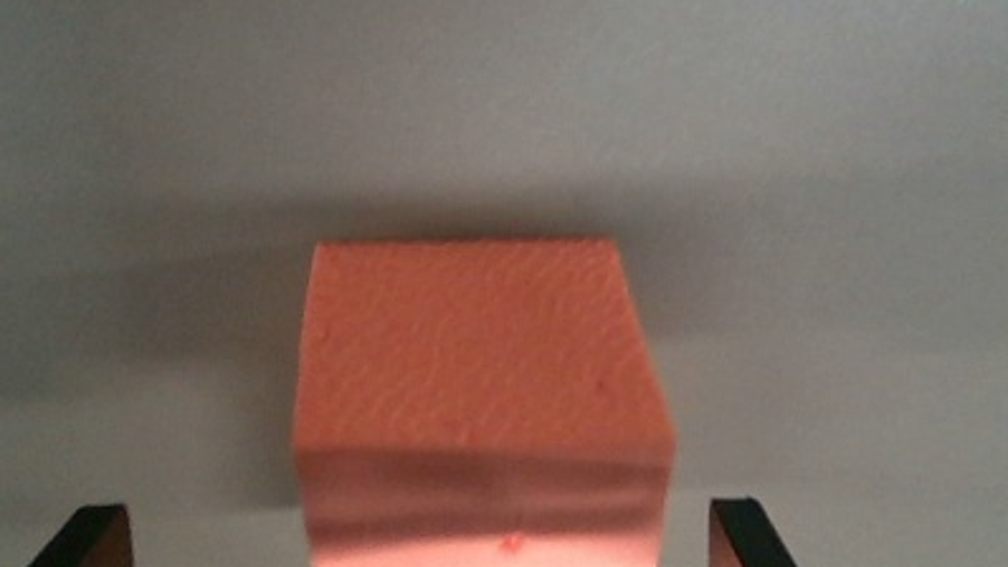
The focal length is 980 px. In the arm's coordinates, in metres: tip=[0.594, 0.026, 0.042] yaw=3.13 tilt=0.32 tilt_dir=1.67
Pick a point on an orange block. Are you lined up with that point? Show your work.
Orange block: at (477, 479)
Going straight down, the gripper lands at: (423, 520)
Gap right in the picture ~ 0.009 m
Gap up in the picture ~ 0.020 m
Picture right, in the arm's axes = (cos(yaw), sin(yaw)) = (cos(3.13), sin(3.13)) = (-1.000, 0.012)
Picture up, in the arm's axes = (-sin(yaw), cos(yaw)) = (-0.012, -1.000)
Move = gap right * picture right + gap up * picture up = 0.009 * (-1.000, 0.012) + 0.020 * (-0.012, -1.000) = (-0.009, -0.020) m
Goal = tip + move = (0.594, 0.026) + (-0.009, -0.020) = (0.585, 0.006) m
Length of the move = sqrt((-0.009)**2 + (-0.020)**2) = 0.022 m
Lined up (within 0.02 m)? 0.022 >= 0.02, so no
